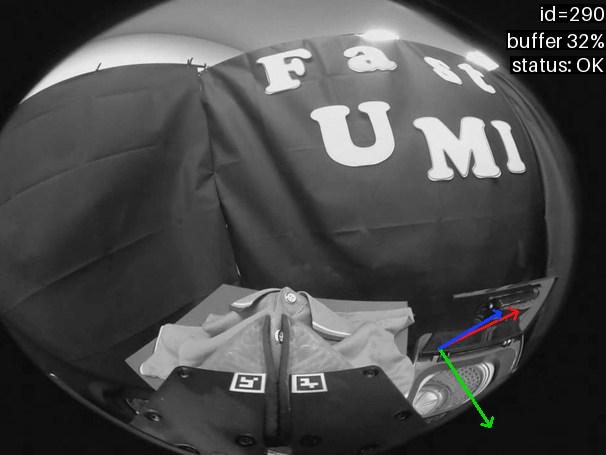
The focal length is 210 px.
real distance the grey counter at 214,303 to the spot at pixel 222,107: 93.8 cm.
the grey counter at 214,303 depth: 35.5 cm.
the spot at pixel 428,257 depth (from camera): 77.0 cm.
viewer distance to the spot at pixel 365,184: 79.0 cm.
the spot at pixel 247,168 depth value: 82.7 cm.
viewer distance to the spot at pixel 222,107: 75.8 cm.
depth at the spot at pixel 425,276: 79.2 cm.
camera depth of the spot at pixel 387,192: 77.2 cm.
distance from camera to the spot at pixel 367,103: 69.1 cm.
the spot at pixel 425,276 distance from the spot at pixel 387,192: 46.0 cm.
